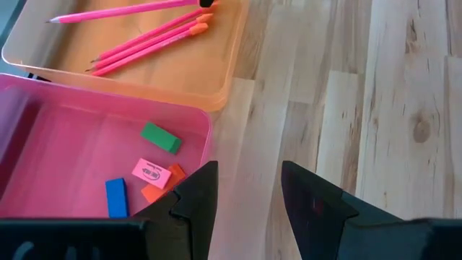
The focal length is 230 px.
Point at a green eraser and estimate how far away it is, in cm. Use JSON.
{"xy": [154, 133], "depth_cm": 27.8}
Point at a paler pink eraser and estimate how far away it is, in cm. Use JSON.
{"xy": [148, 172], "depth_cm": 26.1}
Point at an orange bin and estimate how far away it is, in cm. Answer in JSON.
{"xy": [182, 76], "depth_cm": 30.2}
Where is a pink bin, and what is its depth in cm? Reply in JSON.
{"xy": [82, 146], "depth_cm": 28.9}
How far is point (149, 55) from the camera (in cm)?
31.3
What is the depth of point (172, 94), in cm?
26.7
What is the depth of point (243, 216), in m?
0.255
